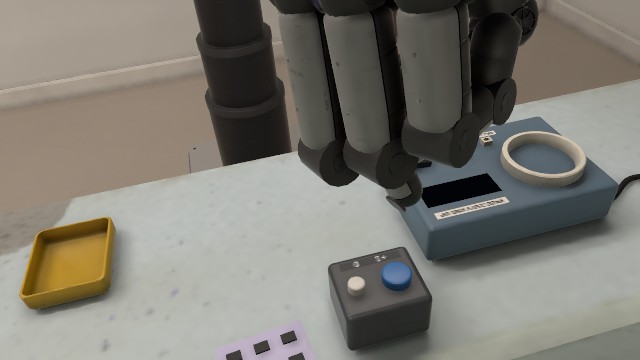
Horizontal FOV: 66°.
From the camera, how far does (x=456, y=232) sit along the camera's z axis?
1.431 feet

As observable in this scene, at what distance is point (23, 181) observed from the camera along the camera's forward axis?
1897mm

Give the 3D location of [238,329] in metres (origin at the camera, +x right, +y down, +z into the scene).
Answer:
(-0.069, 0.127, 0.418)

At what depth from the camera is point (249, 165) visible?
596 mm

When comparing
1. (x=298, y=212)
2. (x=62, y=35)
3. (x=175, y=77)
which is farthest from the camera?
(x=175, y=77)

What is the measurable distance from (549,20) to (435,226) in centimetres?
268.6

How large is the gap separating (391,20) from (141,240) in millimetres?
396

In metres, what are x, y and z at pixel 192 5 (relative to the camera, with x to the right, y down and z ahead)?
(-0.593, -0.811, 2.293)

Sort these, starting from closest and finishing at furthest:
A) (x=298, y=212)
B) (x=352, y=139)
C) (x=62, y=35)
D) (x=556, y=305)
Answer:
(x=352, y=139) → (x=556, y=305) → (x=298, y=212) → (x=62, y=35)

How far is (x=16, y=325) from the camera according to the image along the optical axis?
0.44 meters

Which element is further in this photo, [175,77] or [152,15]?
[175,77]

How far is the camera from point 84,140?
2.09 metres

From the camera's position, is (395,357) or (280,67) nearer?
(395,357)

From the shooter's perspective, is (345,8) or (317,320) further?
(317,320)

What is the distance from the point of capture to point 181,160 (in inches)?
75.85

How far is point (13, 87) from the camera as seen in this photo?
231.2 centimetres

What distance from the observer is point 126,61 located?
237.3 cm

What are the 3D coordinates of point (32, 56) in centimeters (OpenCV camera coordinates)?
(-131.4, -56.4, 225.3)

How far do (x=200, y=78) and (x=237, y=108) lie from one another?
5.088 ft

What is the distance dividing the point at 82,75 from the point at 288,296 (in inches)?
90.28

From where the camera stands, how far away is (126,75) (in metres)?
2.40

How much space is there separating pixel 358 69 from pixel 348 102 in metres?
0.02

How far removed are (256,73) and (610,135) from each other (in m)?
0.63
